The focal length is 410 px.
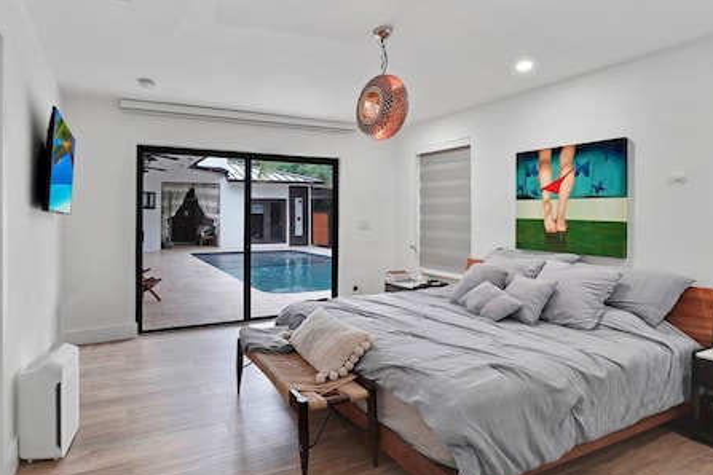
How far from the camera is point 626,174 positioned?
11.7ft

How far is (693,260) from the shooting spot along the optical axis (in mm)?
3241

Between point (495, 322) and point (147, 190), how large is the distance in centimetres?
410

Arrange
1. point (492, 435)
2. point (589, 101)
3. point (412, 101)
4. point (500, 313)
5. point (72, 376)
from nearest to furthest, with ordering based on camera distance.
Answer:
point (492, 435) → point (72, 376) → point (500, 313) → point (589, 101) → point (412, 101)

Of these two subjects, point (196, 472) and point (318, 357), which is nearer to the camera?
point (196, 472)

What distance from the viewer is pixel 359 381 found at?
2.37 m

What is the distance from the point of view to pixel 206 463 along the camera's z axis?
2.20 meters

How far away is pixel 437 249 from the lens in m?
5.40

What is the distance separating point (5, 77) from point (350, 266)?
4470mm

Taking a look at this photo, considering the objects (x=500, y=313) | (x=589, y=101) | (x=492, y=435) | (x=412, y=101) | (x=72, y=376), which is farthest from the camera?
(x=412, y=101)

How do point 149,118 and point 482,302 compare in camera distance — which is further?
point 149,118

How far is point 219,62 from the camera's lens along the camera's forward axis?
3182mm

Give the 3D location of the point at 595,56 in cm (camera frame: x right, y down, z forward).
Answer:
(181, -141, 341)

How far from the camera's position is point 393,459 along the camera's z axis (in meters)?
2.27

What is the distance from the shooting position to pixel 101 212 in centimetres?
410

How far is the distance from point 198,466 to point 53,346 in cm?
207

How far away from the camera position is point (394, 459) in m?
2.20

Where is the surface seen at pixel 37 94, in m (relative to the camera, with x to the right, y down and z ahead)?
(-2.21, -0.99, 2.51)

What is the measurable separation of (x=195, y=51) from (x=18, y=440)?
275cm

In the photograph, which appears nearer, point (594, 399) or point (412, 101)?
point (594, 399)

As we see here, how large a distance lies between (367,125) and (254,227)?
303 centimetres

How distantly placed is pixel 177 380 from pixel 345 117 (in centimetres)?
358

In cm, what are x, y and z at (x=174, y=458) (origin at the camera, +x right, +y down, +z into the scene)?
(-103, 124, 222)
